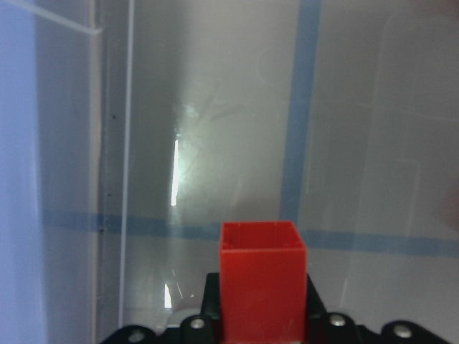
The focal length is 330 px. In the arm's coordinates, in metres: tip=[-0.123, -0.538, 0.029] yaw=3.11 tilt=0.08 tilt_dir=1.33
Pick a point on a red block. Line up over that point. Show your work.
Red block: at (262, 279)
Where the gripper would land: (257, 292)
Gap right in the picture: about 0.000 m
Gap up in the picture: about 0.023 m
Picture right, in the arm's axes = (cos(yaw), sin(yaw)) = (cos(3.11), sin(3.11)) = (-1.000, 0.032)
Picture up, in the arm's axes = (-sin(yaw), cos(yaw)) = (-0.032, -1.000)
Move = gap right * picture right + gap up * picture up = 0.000 * (-1.000, 0.032) + 0.023 * (-0.032, -1.000) = (-0.001, -0.023) m
Target = tip + move = (-0.123, -0.538) + (-0.001, -0.023) = (-0.124, -0.561) m
Length of the move = sqrt((-0.001)^2 + (-0.023)^2) = 0.023 m
Lined up to begin with (within 0.02 m)? 0.023 >= 0.02, so no
